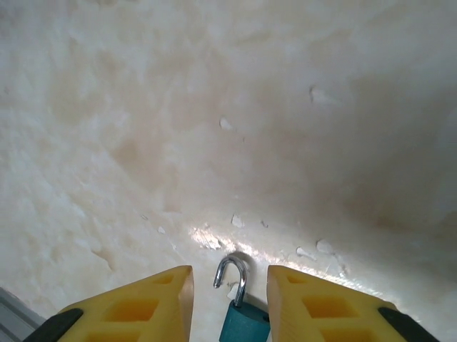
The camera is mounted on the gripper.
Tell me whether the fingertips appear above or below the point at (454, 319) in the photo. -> above
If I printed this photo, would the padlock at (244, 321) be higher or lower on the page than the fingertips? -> lower
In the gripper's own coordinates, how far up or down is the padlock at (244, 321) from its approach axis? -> down by 6.1 centimetres
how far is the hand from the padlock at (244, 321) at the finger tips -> about 6.8 centimetres
